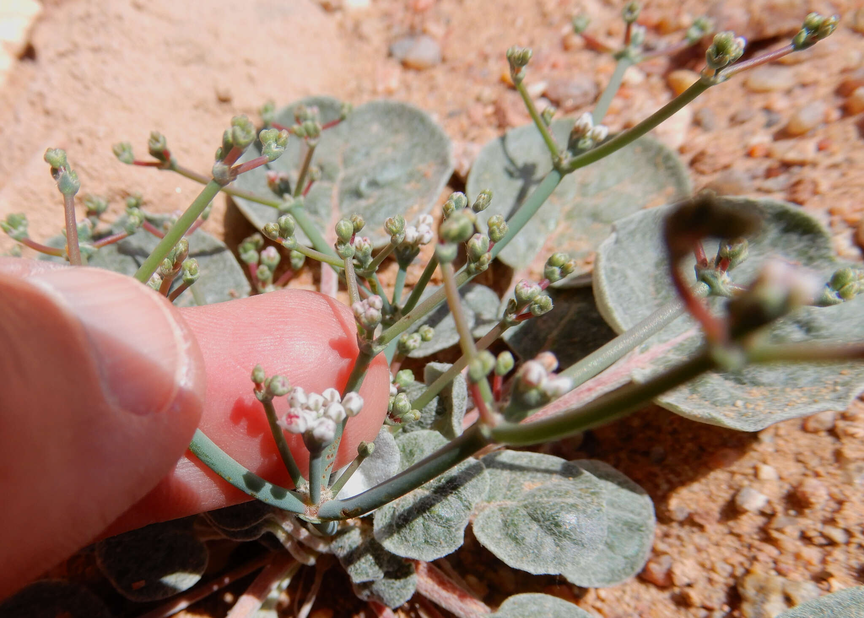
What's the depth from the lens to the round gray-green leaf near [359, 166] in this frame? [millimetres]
Around 74 millimeters
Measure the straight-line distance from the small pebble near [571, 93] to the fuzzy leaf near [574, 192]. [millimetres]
Around 16 millimeters
